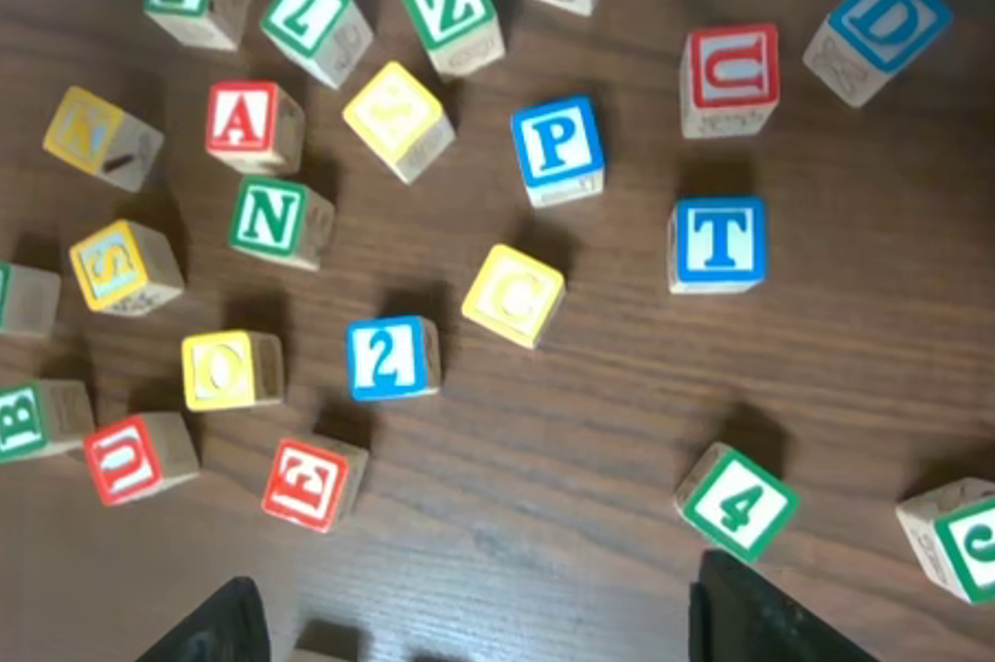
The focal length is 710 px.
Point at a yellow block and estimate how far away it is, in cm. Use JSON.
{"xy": [518, 290], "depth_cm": 26.4}
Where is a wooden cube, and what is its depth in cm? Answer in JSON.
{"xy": [99, 139], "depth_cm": 30.0}
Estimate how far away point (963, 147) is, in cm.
26.4
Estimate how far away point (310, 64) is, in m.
0.29
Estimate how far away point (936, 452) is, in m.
0.26
